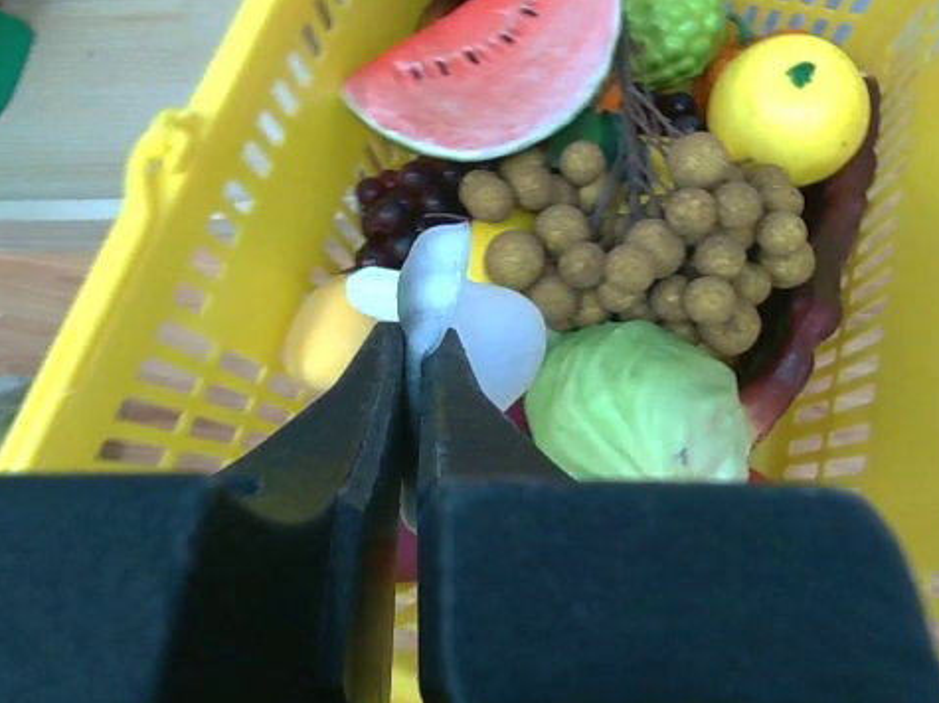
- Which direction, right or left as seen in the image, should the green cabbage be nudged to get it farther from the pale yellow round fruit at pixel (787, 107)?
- Left
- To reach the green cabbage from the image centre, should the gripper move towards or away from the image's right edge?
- Towards
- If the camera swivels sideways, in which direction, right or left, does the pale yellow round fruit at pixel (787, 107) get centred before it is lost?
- Right
